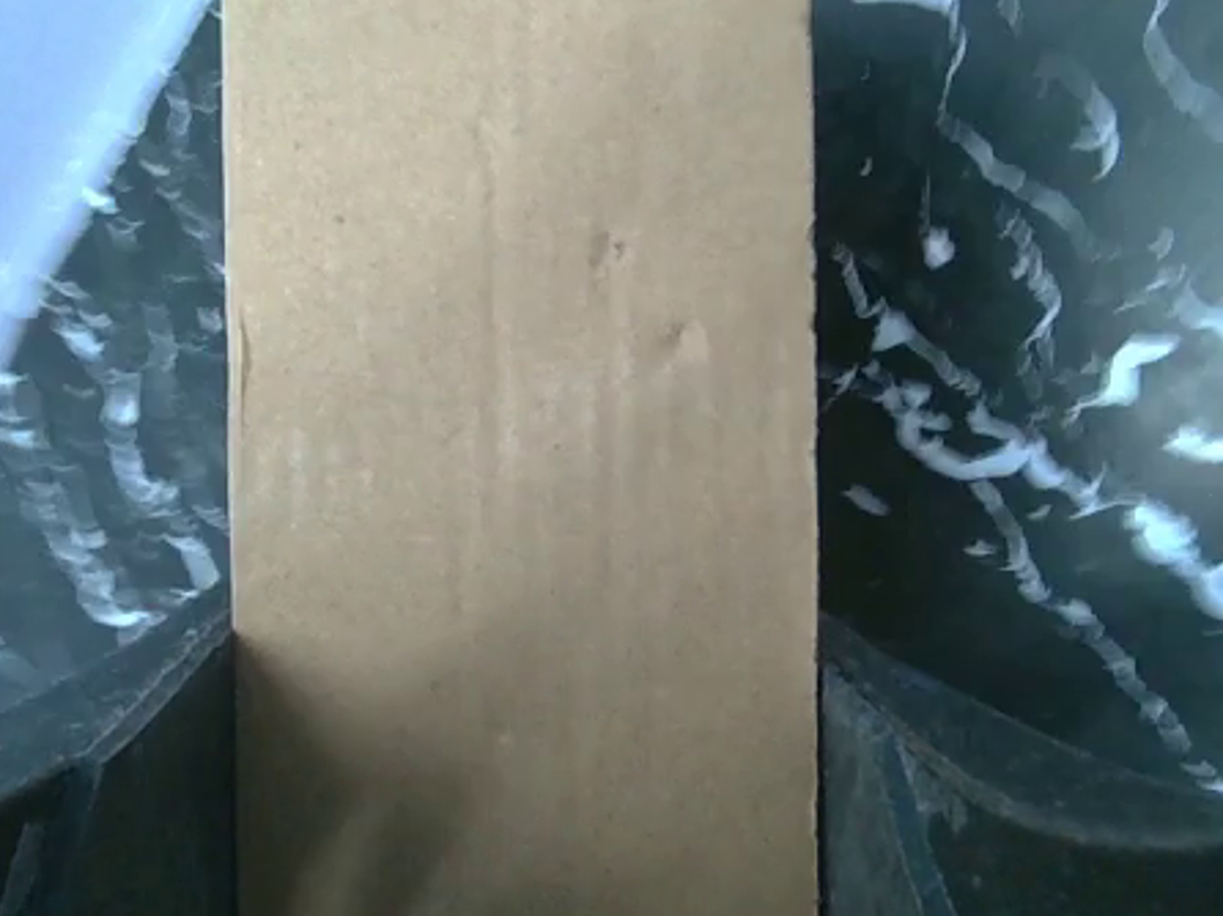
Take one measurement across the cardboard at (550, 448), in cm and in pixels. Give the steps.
Real size ≈ 5.6 cm
Edge pixels: (235, 452), (811, 446)
Size in the image = √((811 - 235)² + (452 - 446)²) = 576 px
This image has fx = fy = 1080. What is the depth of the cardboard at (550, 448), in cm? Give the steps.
Distance = focal length × real size / size in the image = 1080 × 5.6 / 576 = 10.5 cm
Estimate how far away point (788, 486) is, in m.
0.102
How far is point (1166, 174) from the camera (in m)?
0.215
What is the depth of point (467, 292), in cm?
10.4
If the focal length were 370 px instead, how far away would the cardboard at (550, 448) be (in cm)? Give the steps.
Distance = focal length × real size / size in the image = 370 × 5.6 / 576 = 3.6 cm
